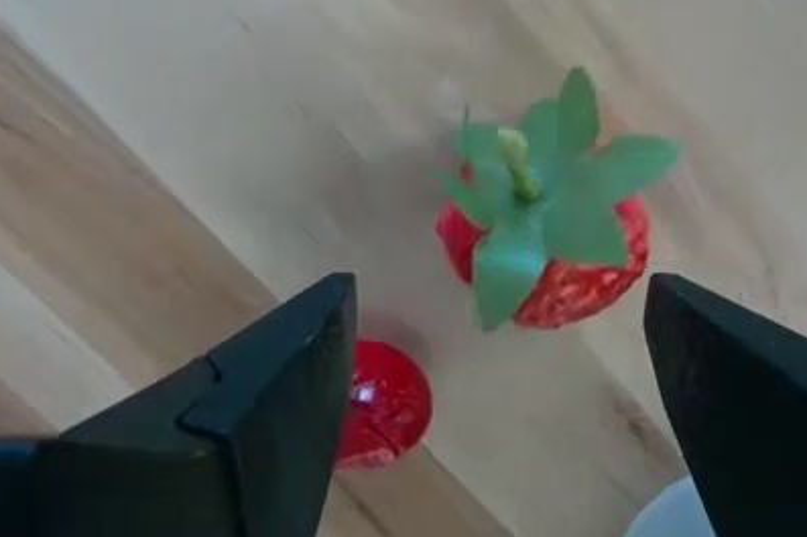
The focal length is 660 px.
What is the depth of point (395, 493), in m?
0.15
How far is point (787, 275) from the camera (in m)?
0.12
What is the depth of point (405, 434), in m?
0.12
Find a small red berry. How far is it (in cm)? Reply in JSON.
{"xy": [379, 397], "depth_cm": 12.4}
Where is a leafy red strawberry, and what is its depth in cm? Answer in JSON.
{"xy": [545, 228], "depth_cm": 9.1}
